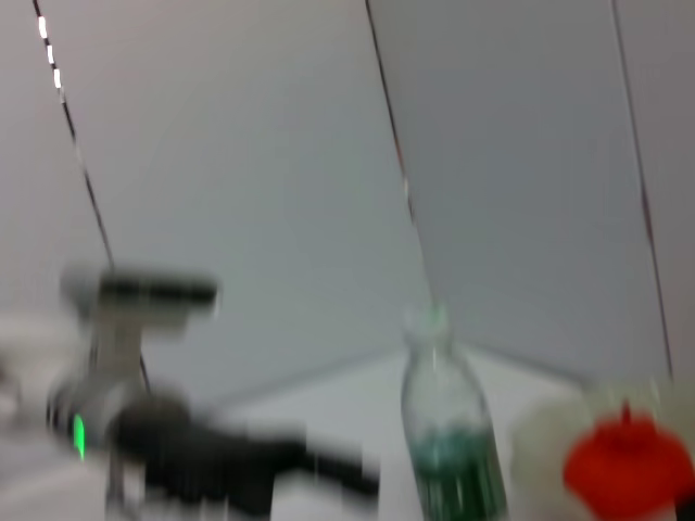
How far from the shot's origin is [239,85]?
0.816 meters

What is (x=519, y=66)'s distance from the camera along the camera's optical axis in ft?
2.145

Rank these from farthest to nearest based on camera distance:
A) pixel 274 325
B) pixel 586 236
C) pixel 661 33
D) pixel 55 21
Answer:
pixel 274 325 > pixel 55 21 > pixel 586 236 > pixel 661 33

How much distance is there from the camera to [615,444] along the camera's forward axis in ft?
1.452

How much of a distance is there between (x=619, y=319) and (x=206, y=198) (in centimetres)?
49.4

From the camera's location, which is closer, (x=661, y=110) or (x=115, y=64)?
(x=661, y=110)

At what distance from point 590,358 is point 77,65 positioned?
644mm

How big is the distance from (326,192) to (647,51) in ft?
1.466

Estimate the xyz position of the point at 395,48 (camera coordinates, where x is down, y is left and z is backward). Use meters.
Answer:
(-0.274, -0.052, -0.844)

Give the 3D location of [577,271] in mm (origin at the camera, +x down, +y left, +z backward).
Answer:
(9, -223, -662)

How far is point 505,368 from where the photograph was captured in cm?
78.7

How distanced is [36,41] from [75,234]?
0.217 metres

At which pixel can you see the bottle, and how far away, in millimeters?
[440, 435], 422 millimeters

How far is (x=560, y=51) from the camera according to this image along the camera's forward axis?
60.1cm

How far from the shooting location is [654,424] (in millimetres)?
446

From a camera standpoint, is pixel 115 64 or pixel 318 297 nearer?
pixel 115 64

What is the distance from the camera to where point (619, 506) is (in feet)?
1.382

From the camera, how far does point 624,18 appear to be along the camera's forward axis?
53.1 centimetres
